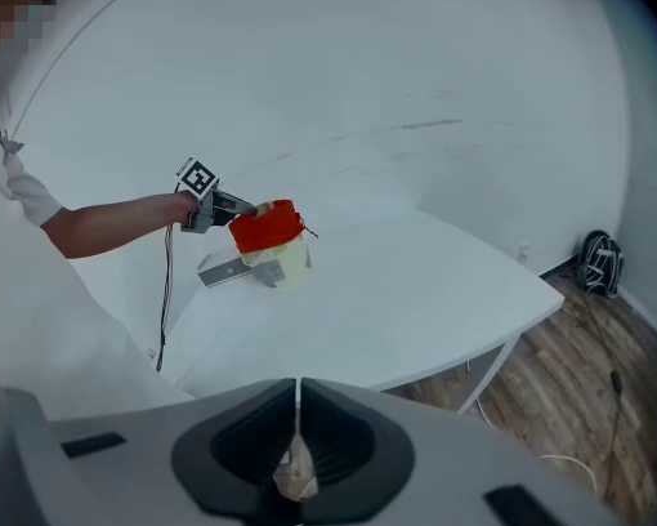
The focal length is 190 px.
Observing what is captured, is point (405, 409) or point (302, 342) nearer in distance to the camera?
point (405, 409)

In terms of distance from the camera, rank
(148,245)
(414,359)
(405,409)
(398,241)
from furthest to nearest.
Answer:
(148,245)
(398,241)
(414,359)
(405,409)

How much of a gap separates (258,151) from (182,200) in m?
0.349

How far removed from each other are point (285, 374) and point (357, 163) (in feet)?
2.201

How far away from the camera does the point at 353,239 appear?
2.082 ft

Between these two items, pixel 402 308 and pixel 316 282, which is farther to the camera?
pixel 316 282

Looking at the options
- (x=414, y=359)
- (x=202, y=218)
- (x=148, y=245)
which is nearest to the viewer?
(x=414, y=359)

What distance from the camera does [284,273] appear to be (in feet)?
1.590

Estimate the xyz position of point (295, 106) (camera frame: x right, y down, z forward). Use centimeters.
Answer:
(-8.8, -50.9, 54.2)

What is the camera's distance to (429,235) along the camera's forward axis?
535mm

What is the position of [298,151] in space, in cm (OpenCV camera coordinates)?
(-9.2, -37.5, 60.8)

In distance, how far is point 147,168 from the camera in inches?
20.16

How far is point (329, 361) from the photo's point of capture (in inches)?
10.73

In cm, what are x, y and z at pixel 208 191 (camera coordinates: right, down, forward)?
(-24.3, -15.5, 34.8)

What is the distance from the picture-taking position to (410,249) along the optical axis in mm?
494

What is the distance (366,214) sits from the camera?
0.744 metres

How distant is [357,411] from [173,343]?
54.4 cm

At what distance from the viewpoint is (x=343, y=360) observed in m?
0.270

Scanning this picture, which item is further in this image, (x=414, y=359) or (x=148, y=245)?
(x=148, y=245)

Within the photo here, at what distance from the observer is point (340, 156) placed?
63.6 cm

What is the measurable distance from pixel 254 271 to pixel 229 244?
29.9cm

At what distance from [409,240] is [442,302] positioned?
0.252 m

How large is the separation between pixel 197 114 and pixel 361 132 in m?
0.552
